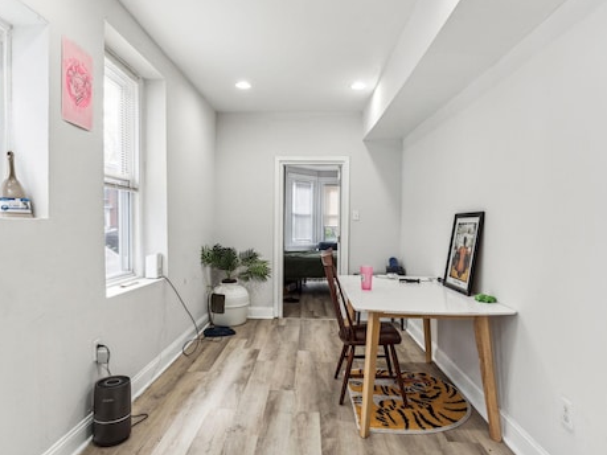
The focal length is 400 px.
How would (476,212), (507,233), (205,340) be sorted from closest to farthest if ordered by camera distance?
1. (507,233)
2. (476,212)
3. (205,340)

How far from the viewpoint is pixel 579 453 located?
63.7 inches

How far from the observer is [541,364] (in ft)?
6.21

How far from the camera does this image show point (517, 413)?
2.08 metres

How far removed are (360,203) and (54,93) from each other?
3.51 m

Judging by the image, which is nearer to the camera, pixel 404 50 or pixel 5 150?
pixel 5 150

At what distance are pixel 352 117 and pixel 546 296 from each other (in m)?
3.35

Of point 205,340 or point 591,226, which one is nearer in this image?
point 591,226

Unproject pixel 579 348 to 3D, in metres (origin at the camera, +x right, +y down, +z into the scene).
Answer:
(1.11, 0.49, 1.64)

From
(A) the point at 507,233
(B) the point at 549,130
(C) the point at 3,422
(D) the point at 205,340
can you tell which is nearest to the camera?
(C) the point at 3,422

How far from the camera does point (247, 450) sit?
1.98m

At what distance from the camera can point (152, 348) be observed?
282cm

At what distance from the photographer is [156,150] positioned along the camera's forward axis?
3100 millimetres

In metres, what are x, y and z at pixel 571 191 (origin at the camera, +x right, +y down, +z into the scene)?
(1.12, -0.15, 1.71)

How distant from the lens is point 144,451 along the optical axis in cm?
194

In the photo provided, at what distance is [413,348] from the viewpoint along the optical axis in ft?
12.3

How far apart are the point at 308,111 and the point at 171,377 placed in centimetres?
323

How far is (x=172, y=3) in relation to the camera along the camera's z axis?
7.81 ft

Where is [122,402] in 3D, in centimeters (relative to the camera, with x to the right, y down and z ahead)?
(-93, 90, 199)

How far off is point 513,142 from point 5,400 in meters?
2.64

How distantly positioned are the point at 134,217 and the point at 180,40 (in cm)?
135

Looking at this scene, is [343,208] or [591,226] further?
[343,208]

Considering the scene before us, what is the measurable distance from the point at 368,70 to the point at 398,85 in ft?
2.17
